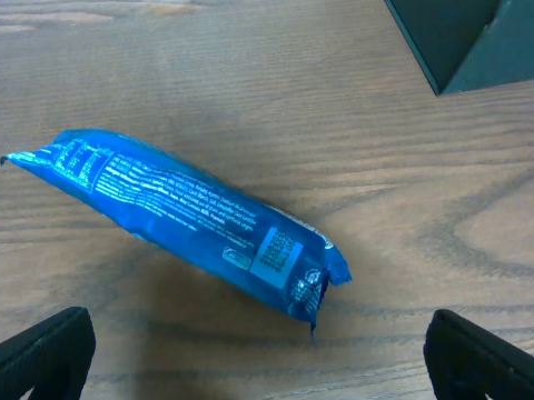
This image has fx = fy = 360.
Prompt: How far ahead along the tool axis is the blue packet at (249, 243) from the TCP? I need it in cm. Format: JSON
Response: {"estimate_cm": 6.9}

